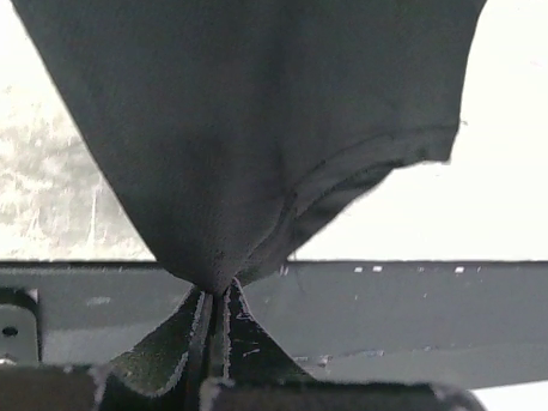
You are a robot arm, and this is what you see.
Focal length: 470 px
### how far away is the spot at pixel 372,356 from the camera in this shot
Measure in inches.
Around 11.0 in.

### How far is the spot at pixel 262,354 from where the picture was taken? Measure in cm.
The camera is 8.5 cm from the spot at pixel 262,354.

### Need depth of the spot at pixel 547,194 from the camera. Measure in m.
About 0.248 m.

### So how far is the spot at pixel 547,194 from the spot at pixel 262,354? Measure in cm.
Somewhere around 21.8 cm.

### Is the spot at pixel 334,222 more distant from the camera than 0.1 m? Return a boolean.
true

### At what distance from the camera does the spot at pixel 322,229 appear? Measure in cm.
Looks like 21.5 cm.

